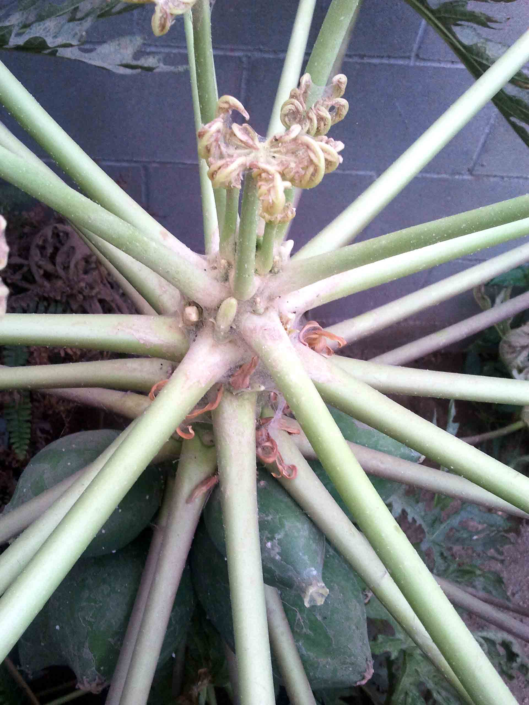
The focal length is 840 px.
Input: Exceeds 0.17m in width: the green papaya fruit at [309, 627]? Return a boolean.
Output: false
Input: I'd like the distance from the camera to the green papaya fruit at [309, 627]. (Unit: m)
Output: 0.62m
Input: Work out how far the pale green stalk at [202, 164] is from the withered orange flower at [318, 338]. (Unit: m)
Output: 0.16m
